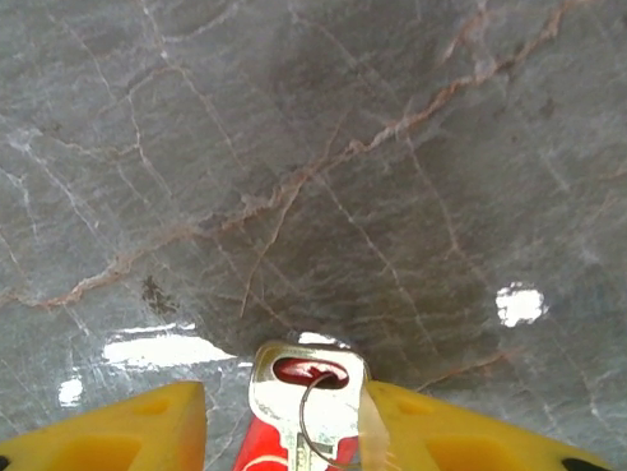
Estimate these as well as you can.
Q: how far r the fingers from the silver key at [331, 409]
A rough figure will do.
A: ~0.01 metres.
